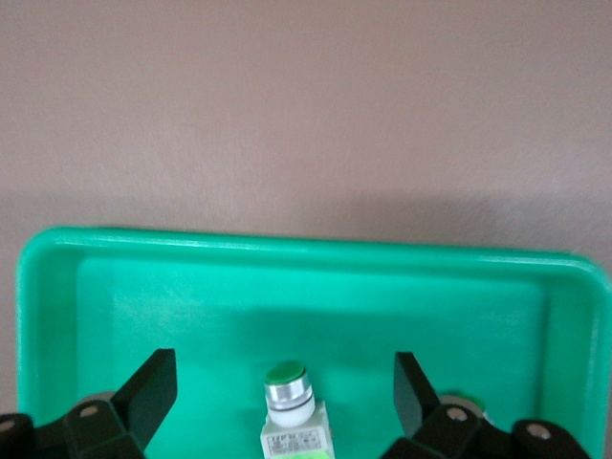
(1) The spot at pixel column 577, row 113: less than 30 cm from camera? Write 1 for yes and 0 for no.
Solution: 1
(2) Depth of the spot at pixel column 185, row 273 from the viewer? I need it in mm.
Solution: 230 mm.
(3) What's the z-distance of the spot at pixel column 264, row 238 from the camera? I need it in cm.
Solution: 20.2 cm.
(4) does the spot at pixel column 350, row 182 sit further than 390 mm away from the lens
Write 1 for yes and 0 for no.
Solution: 0
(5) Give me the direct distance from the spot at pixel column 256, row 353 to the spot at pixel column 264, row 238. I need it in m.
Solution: 0.079 m.
